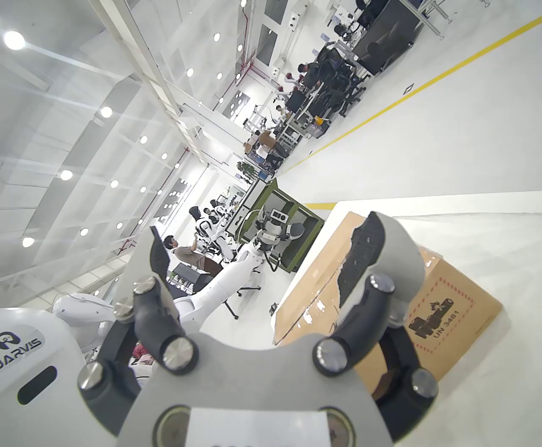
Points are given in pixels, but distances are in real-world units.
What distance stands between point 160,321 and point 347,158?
9.663ft

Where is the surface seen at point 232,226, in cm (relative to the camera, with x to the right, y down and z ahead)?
(-33.6, 11.8, 218.2)

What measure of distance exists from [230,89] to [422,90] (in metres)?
6.760

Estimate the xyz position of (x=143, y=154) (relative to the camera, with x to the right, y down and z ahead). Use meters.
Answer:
(-3.464, -1.779, 5.779)

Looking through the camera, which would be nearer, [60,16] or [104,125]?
[60,16]

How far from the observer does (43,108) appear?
10.137 ft

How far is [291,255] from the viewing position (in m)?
2.009

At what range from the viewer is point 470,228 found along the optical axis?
34.9cm

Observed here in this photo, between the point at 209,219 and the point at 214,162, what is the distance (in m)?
4.147

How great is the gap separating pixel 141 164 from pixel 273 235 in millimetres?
6599

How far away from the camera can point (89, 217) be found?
525.2 centimetres

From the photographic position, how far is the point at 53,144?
356.0 cm

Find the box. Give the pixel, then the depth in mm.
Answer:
(449, 296), 225 mm

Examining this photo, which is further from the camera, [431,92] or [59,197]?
[59,197]

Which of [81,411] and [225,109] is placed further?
[225,109]

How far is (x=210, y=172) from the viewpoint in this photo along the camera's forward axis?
7073 mm

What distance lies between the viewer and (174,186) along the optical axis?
716.1cm

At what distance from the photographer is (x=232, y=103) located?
714.5cm
